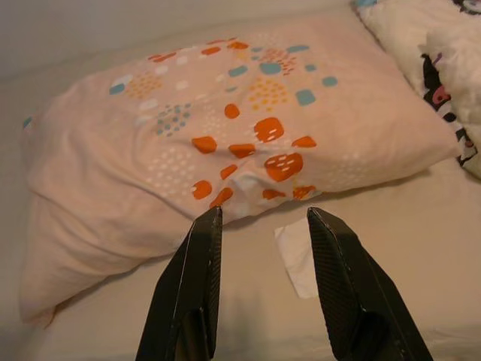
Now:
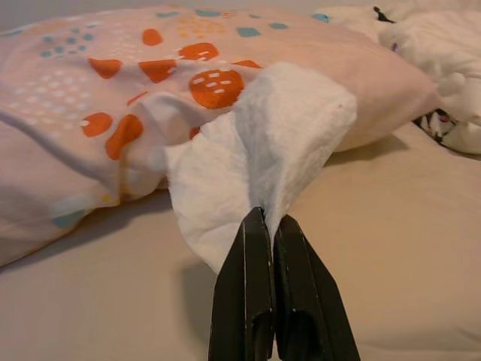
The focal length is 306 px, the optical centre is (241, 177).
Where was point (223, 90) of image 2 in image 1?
[288, 167]
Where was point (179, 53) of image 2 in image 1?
[254, 130]
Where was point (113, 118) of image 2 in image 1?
[212, 185]
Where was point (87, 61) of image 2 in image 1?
[190, 141]
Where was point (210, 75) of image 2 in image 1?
[279, 158]
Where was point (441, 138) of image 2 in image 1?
[463, 162]
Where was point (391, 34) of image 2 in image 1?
[439, 41]
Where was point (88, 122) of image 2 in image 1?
[196, 188]
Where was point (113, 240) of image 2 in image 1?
hidden
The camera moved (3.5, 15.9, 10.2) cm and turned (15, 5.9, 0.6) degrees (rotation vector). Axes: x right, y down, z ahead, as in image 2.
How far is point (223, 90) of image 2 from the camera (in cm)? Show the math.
Same point in image 1: (288, 167)
Lens distortion: small
Corrected for the turn = (288, 167) rotated by (-15, -5.9, -0.6) degrees = (257, 248)
Shift in y = 248 - 90 = 158 px
Pixels from centre = 248 - 177 = 71 px
Depth = (focal length * move down - pixels from centre * move ahead) / shift = (306 * 15.9 - 71 * 10.2) / 158 = (4865.4 - 724.2) / 158 = 4141.2 / 158 = 26.2 cm
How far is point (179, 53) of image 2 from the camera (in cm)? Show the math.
Same point in image 1: (254, 130)
Lens distortion: small
Corrected for the turn = (254, 130) rotated by (-15, -5.9, -0.6) degrees = (222, 211)
Shift in y = 211 - 53 = 158 px
Pixels from centre = 211 - 177 = 34 px
Depth = (focal length * move down - pixels from centre * move ahead) / shift = (306 * 15.9 - 34 * 10.2) / 158 = (4865.4 - 346.8) / 158 = 4518.6 / 158 = 28.6 cm
